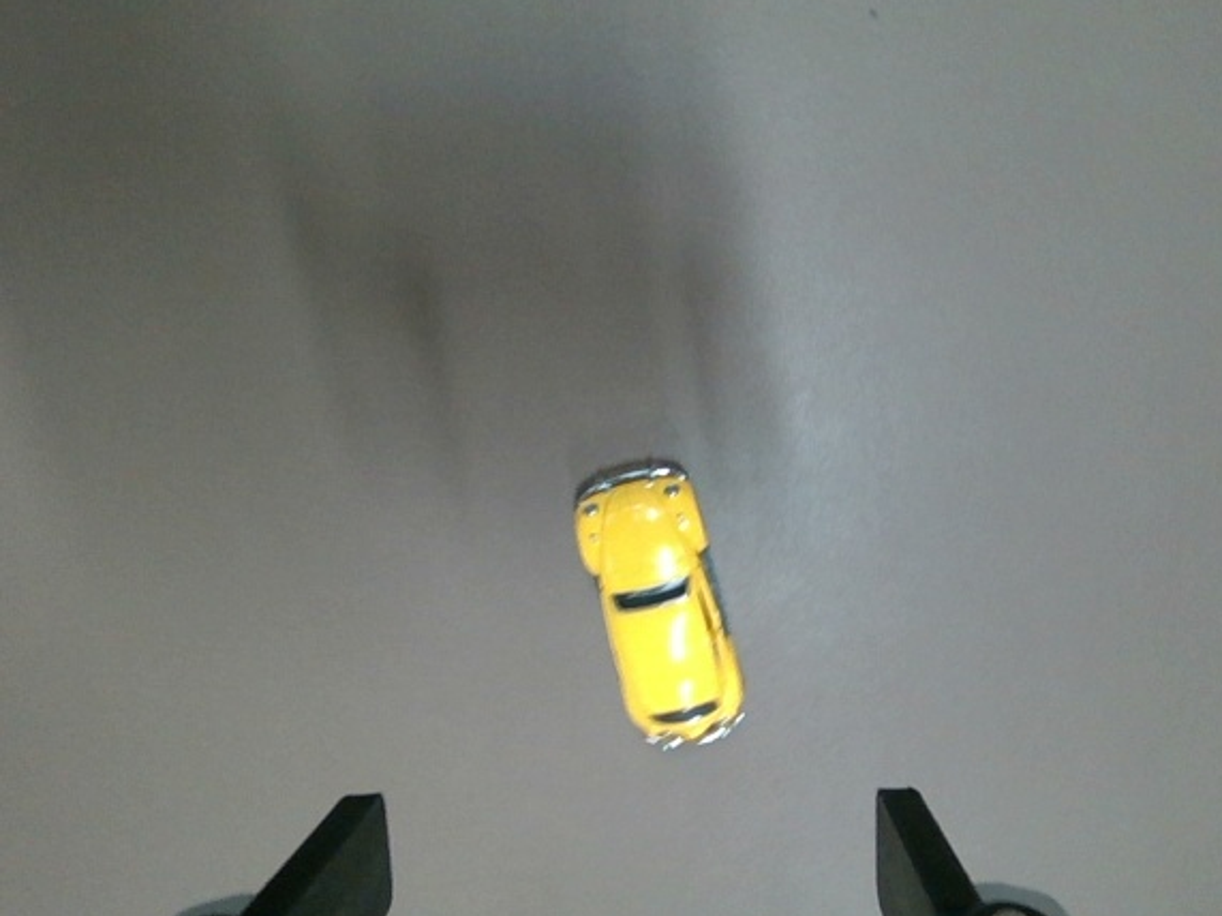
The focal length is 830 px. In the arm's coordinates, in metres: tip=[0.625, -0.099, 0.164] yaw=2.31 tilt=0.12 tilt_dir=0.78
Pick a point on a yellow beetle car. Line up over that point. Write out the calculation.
Yellow beetle car: pixel (638, 523)
Spot straight below the gripper: (652, 594)
Gap right in the picture ≈ -0.004 m
Gap up in the picture ≈ 0.022 m
Picture right, in the arm's axes = (cos(yaw), sin(yaw)) = (cos(2.31), sin(2.31)) = (-0.674, 0.739)
Picture up, in the arm's axes = (-sin(yaw), cos(yaw)) = (-0.739, -0.674)
Move = gap right × picture right + gap up × picture up = -0.004 × (-0.674, 0.739) + 0.022 × (-0.739, -0.674) = (-0.014, -0.018) m
Goal = tip + move = (0.625, -0.099) + (-0.014, -0.018) = (0.611, -0.117) m
Distance to move = √((-0.014)² + (-0.018)²) = 0.023 m
Lined up before moving (within 0.02 m)? 0.023 ≥ 0.02, so no
